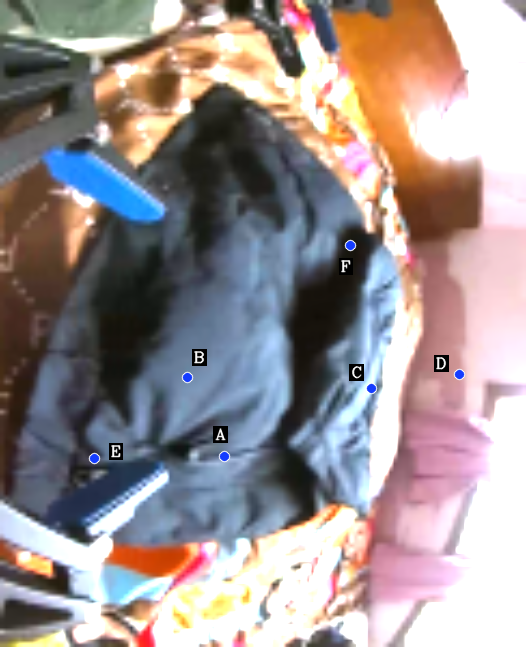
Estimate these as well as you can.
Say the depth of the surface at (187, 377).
18.6cm

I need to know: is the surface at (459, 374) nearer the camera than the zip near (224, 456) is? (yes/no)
No

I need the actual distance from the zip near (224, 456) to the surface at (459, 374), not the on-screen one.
139.5cm

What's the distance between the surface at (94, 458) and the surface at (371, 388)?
37.8cm

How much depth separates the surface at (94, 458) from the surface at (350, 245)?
26.6cm

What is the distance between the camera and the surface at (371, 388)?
40.4cm

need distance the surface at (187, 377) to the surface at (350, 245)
33.3cm

